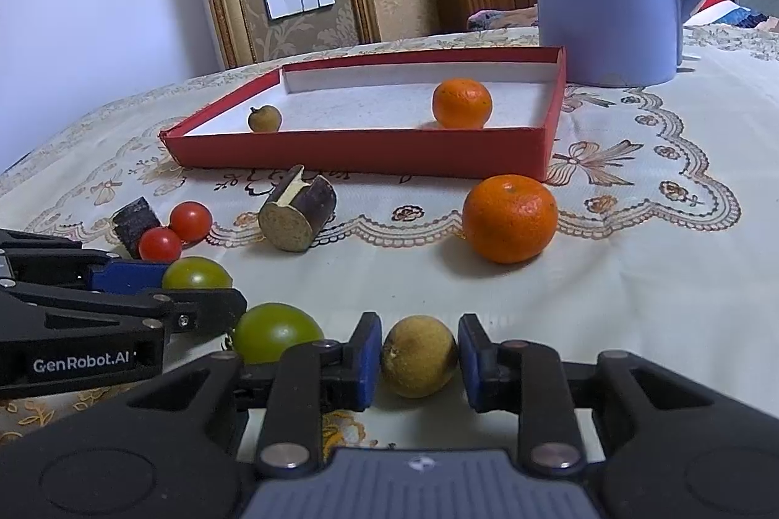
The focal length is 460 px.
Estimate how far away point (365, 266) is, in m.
0.227
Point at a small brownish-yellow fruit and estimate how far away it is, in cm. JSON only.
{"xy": [421, 347], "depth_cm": 12.9}
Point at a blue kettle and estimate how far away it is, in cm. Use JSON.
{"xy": [610, 1], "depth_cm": 37.0}
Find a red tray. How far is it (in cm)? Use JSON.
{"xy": [352, 113], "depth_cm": 41.8}
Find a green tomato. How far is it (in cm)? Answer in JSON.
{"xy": [190, 272], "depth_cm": 19.5}
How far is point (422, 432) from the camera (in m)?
0.141
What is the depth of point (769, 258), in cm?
17.5
